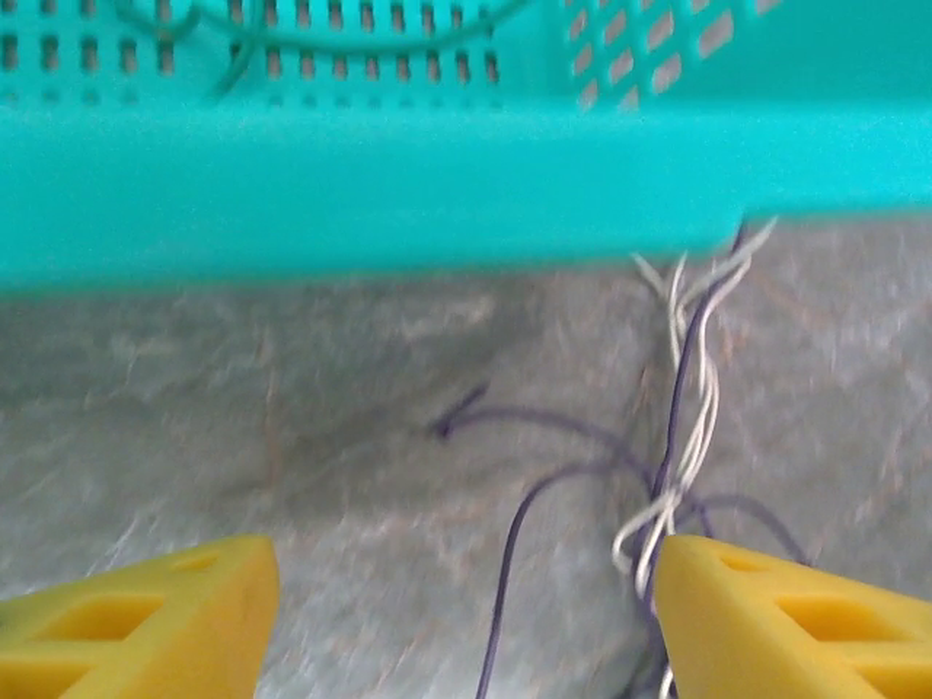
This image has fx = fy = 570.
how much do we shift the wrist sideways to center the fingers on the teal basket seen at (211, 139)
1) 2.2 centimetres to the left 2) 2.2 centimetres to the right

1)

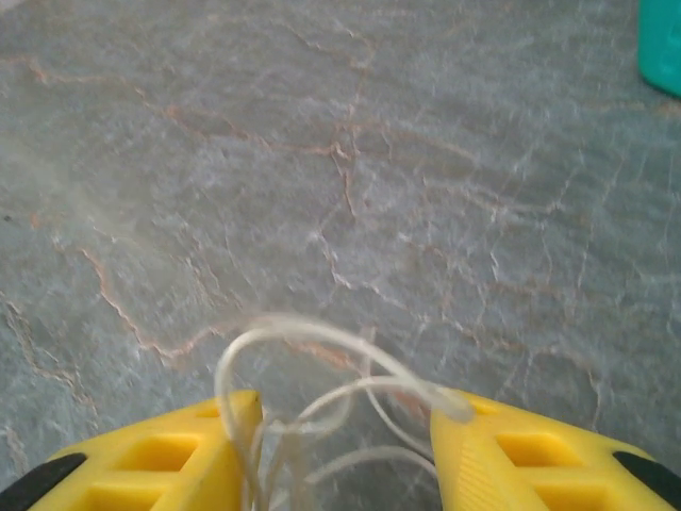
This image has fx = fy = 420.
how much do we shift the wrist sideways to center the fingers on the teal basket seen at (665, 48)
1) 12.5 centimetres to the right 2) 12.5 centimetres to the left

1)

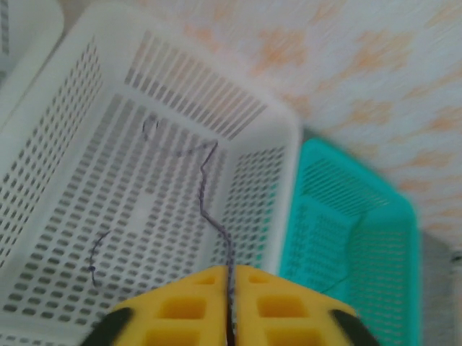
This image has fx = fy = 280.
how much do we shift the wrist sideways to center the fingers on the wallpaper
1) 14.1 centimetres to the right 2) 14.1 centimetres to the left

1)

